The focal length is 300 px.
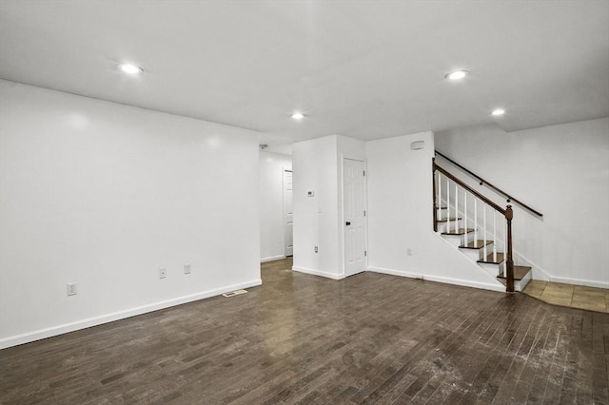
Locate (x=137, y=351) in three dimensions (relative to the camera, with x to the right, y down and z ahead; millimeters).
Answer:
(-1543, 1376, 2779)

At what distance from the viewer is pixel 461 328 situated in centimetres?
315

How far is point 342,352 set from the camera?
268 cm

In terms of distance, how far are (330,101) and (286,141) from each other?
2.35 m

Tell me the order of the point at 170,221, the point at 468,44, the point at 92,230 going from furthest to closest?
the point at 170,221, the point at 92,230, the point at 468,44

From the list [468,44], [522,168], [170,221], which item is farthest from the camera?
[522,168]

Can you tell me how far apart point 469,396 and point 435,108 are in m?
3.22

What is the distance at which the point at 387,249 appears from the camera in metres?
5.68

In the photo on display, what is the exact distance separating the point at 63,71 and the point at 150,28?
1.31 metres

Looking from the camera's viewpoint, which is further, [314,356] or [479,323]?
[479,323]

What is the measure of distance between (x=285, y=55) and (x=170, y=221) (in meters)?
2.67

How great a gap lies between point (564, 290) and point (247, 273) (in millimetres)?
4770

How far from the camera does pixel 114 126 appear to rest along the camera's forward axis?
3.57 m

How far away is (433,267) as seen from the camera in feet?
16.7

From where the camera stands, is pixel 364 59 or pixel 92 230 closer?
pixel 364 59

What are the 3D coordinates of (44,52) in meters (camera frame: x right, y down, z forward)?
(-2.07, -1.19, 2.39)

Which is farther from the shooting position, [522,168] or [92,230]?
[522,168]

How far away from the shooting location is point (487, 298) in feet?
13.5

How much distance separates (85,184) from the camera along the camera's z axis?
3.35 meters

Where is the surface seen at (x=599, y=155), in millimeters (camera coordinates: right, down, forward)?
(4478, -716, 4574)

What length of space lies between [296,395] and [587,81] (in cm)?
408

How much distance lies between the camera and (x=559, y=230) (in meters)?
4.90

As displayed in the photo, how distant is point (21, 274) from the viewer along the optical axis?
117 inches
